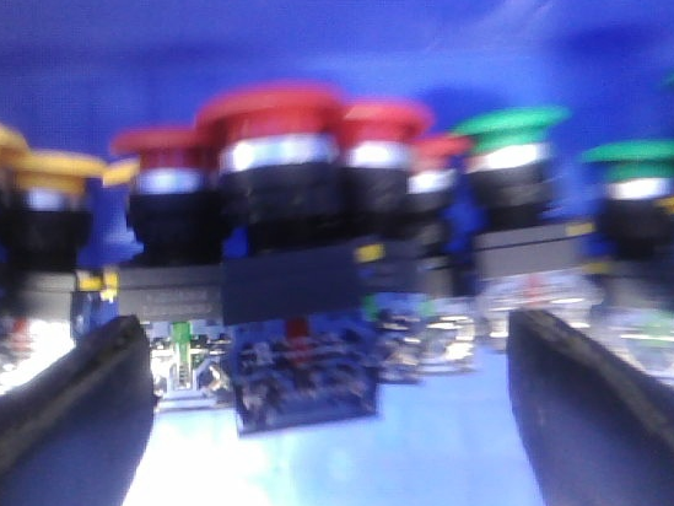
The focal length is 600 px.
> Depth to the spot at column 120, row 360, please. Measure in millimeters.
94 millimeters.
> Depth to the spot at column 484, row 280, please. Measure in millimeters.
194 millimeters.
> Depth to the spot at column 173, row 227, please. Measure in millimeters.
161 millimeters.
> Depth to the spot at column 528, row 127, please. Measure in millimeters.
189 millimeters.
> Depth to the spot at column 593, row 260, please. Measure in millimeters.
197 millimeters.
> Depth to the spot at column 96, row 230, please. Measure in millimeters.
208 millimeters.
